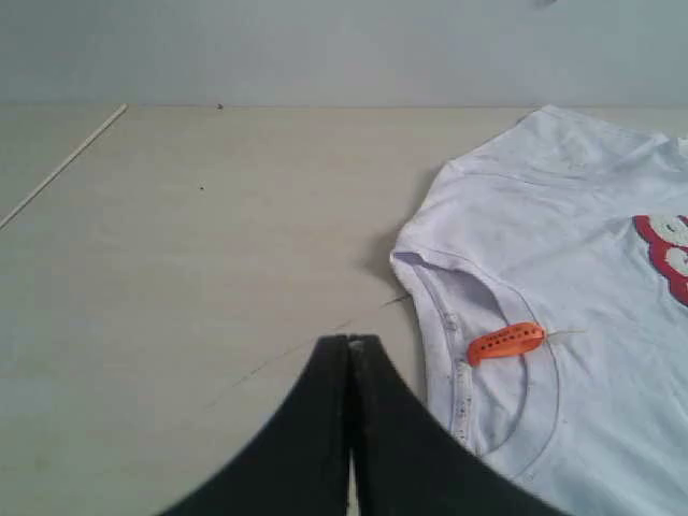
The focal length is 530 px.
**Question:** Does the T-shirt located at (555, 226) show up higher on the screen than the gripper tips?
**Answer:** Yes.

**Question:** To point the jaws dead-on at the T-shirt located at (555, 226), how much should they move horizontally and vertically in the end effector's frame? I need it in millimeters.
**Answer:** 178 millimeters right / 79 millimeters down.

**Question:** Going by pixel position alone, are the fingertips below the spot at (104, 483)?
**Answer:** No.

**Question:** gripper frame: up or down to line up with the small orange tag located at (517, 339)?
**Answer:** Down.

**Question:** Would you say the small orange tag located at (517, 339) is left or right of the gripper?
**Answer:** Right.

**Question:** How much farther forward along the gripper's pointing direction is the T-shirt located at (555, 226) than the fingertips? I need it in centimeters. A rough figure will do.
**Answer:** 32 centimeters.

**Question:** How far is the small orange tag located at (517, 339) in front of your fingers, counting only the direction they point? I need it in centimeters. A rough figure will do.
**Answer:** 19 centimeters.

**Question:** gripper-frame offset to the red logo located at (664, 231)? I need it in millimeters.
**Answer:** 255 millimeters right / 75 millimeters down / 298 millimeters forward.

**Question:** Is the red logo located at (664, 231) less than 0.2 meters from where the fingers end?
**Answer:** No.

